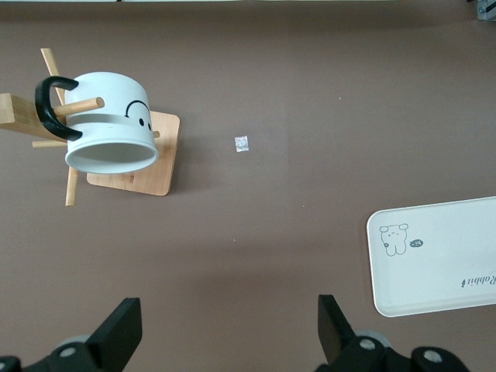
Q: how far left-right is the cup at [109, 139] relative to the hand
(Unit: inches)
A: 5.1 in left
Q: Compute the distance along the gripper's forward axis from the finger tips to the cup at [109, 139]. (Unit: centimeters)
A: 14.1 cm
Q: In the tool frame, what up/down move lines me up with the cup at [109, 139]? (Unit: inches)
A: 3.9 in up
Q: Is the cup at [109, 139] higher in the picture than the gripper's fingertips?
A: yes
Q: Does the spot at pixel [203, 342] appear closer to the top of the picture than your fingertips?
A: no
